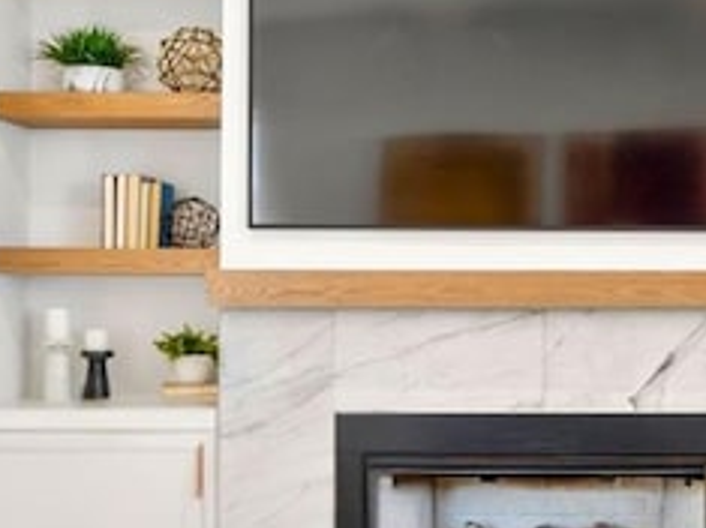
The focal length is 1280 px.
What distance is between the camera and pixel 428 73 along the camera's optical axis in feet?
11.0

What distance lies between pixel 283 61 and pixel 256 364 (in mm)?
797

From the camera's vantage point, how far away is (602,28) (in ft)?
10.9

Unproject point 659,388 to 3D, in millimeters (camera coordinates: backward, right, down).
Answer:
(-3279, 804, 328)

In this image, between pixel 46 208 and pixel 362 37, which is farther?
pixel 46 208

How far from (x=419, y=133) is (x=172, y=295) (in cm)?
108

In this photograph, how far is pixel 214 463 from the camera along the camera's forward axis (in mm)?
3466

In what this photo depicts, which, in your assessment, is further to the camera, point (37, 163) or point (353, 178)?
point (37, 163)

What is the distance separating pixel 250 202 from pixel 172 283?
2.35 ft

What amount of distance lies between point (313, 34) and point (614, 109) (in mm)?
808

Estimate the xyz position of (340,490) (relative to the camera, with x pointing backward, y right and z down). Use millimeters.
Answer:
(-3395, -28, 598)

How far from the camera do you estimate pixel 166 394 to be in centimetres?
376

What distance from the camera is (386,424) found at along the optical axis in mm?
3387

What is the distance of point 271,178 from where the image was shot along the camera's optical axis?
3.41m

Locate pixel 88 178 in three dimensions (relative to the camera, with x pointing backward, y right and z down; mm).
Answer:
(-4085, -787, -257)

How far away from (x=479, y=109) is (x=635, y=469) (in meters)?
1.03

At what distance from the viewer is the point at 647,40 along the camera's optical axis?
3290 millimetres

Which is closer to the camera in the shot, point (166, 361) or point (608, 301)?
point (608, 301)

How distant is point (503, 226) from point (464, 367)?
39cm

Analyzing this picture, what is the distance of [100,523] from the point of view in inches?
138

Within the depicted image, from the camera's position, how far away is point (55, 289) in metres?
4.08
